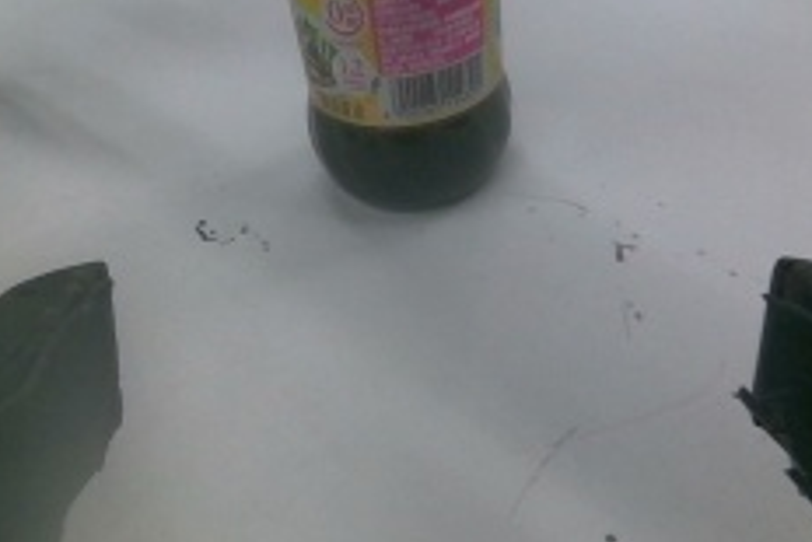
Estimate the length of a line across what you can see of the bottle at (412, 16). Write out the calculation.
Actual span ≈ 5.5 cm
Edges: (294, 23), (497, 12)
Apparent span = √((497 - 294)² + (23 - 12)²) = 203 px
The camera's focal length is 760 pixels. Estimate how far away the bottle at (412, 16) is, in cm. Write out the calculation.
Distance = focal length · actual span / apparent span = 760 · 5.5 / 203 = 20.6 cm
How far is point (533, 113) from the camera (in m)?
0.274
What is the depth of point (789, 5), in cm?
30.4
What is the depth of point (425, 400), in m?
0.188
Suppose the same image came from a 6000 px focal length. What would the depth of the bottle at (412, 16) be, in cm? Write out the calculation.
Distance = focal length · actual span / apparent span = 6000 · 5.5 / 203 = 162.6 cm
